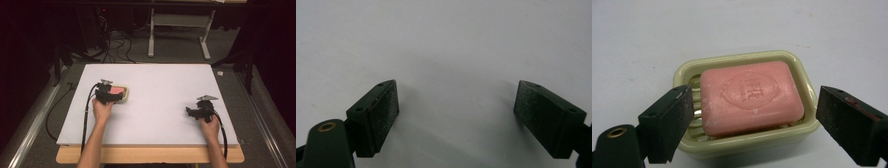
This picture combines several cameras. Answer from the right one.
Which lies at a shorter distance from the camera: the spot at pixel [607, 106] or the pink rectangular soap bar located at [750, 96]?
The pink rectangular soap bar located at [750, 96].
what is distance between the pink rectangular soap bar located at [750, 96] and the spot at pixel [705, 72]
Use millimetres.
Around 43 mm.
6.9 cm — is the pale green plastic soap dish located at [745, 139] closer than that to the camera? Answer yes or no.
No.
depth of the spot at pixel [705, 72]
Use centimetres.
Around 12.6 cm.
